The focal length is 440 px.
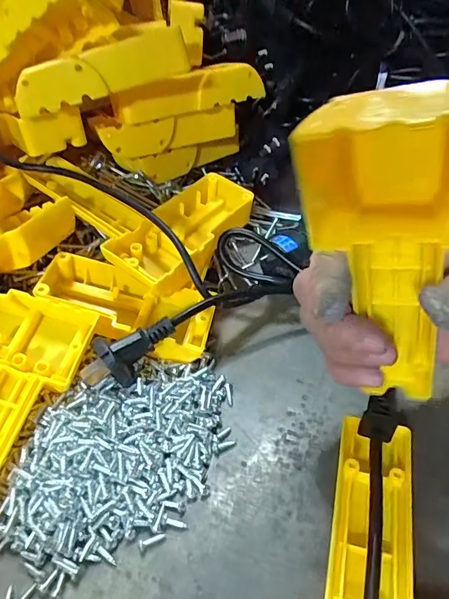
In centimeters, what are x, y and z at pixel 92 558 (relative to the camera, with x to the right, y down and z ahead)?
(-6.4, 12.6, 21.5)

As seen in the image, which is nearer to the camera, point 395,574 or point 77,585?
point 395,574

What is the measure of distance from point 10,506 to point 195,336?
14.1 cm

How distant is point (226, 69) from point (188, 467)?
283 millimetres

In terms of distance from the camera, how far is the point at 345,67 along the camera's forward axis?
427 mm

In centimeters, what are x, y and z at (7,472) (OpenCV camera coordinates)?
(-11.5, 9.2, 23.5)

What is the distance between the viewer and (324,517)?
0.22 metres

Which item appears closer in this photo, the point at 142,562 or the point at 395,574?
the point at 395,574

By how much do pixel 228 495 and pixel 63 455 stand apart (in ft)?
0.29

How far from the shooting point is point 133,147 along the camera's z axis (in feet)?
1.12

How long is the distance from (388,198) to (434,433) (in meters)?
0.15

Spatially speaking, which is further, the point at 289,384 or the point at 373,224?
the point at 289,384

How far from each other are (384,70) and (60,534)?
45.7cm

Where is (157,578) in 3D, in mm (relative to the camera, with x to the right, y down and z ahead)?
(-32, 132, 210)

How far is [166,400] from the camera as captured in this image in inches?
10.28

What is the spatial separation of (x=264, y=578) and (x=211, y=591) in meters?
0.03

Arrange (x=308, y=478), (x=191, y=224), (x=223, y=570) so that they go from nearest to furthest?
(x=223, y=570) → (x=308, y=478) → (x=191, y=224)

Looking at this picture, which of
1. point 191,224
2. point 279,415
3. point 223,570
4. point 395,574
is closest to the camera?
point 395,574

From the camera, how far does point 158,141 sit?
0.35m

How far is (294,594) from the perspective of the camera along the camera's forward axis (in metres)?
0.20

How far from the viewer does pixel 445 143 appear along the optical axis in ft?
0.47

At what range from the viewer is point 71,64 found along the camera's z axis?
27.6 centimetres

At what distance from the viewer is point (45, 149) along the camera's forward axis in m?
0.31
